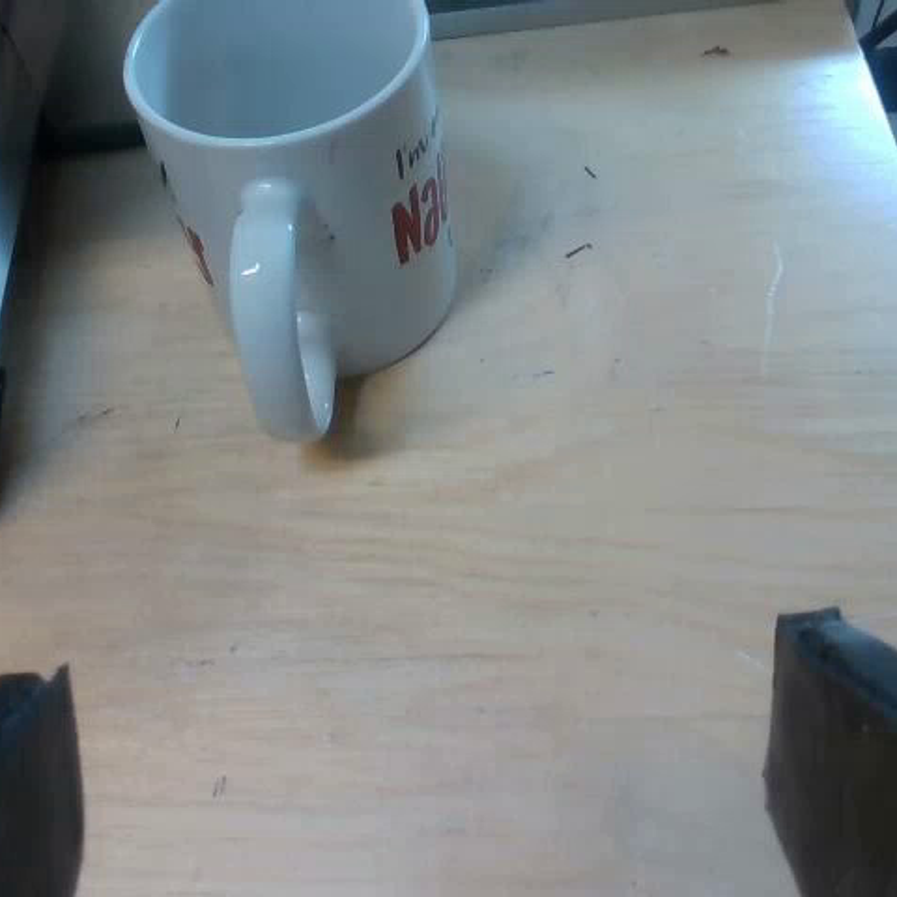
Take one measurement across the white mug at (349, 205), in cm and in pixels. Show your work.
True span ≈ 7.5 cm
Edges: (183, 226), (446, 194)
Apparent span = √((446 − 183)² + (226 − 194)²) = 265 px
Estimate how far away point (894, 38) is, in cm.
130.2
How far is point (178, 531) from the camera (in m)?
0.33
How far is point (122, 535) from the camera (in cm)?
33.4
